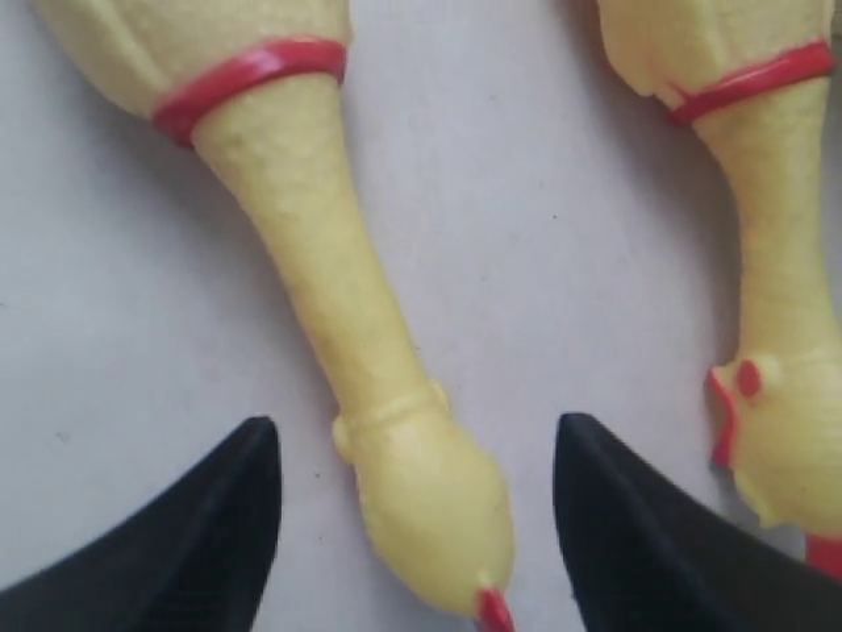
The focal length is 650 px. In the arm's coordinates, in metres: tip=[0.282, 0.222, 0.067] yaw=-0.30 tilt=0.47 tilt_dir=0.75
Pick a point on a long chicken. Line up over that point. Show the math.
Long chicken: at (238, 78)
Going straight down, the gripper lands at: (372, 424)
Error right in the image ≈ -0.034 m
Error up in the image ≈ 0.079 m
Image right, in the arm's axes = (cos(yaw), sin(yaw)) = (cos(-0.30), sin(-0.30)) = (0.955, -0.296)
Image up, in the arm's axes = (-sin(yaw), cos(yaw)) = (0.296, 0.955)
Move = error right × image right + error up × image up = -0.034 × (0.955, -0.296) + 0.079 × (0.296, 0.955) = (-0.009, 0.086) m
Goal = tip + move = (0.282, 0.222) + (-0.009, 0.086) = (0.273, 0.308) m
Distance to move = √((-0.009)² + 0.086²) = 0.086 m
Already lined up (within 0.02 m)? 0.086 ≥ 0.02, so no
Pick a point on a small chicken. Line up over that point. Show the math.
Small chicken: at (738, 69)
Going straight down, the gripper lands at: (372, 424)
Error right in the image ≈ 0.108 m
Error up in the image ≈ 0.102 m
Image right, in the arm's axes = (cos(yaw), sin(yaw)) = (cos(-0.30), sin(-0.30)) = (0.955, -0.296)
Image up, in the arm's axes = (-sin(yaw), cos(yaw)) = (0.296, 0.955)
Move = error right × image right + error up × image up = 0.108 × (0.955, -0.296) + 0.102 × (0.296, 0.955) = (0.133, 0.065) m
Goal = tip + move = (0.282, 0.222) + (0.133, 0.065) = (0.415, 0.287) m
Distance to move = √(0.133² + 0.065²) = 0.148 m
Already lined up (within 0.02 m)? 0.148 ≥ 0.02, so no
